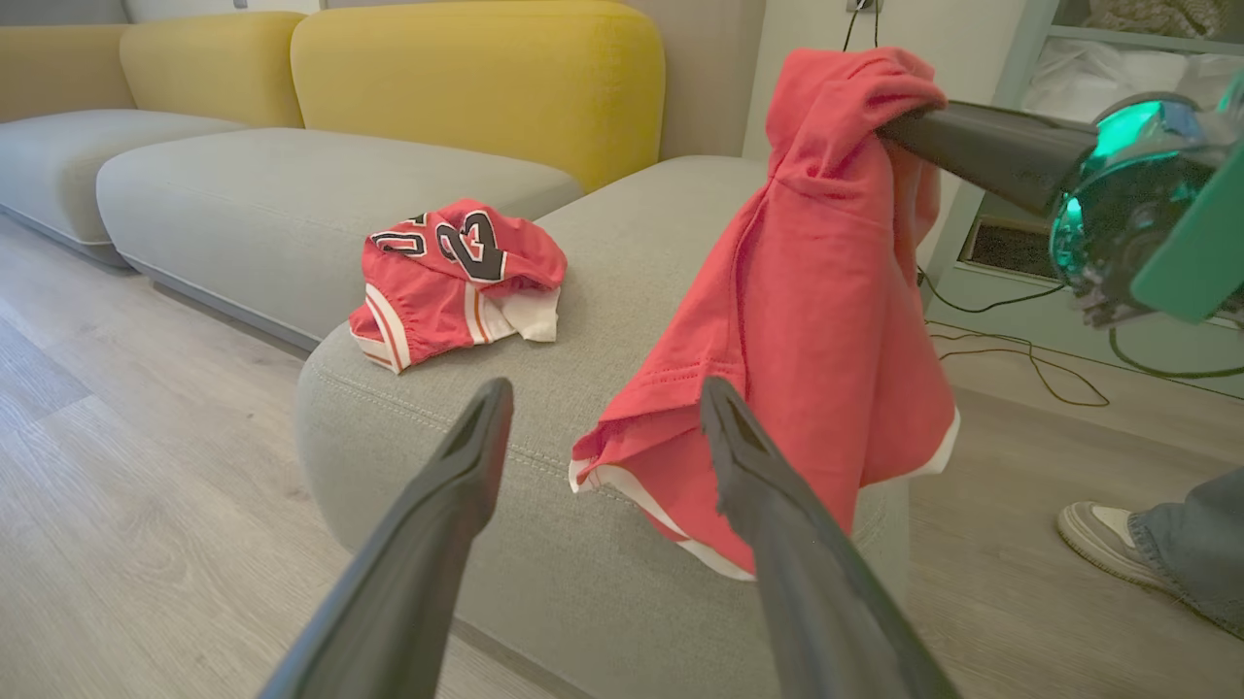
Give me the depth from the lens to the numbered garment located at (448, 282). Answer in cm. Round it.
Maybe 40 centimetres.
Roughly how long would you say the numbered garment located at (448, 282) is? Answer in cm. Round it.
I'd put the numbered garment located at (448, 282) at 18 centimetres.
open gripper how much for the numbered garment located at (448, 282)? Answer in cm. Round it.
Best guess: 12 centimetres.
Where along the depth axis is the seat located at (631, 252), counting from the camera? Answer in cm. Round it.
Looks like 57 centimetres.
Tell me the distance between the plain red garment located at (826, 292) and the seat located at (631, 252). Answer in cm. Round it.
It comes to 41 centimetres.
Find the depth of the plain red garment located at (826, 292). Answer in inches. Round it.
That's 7 inches.
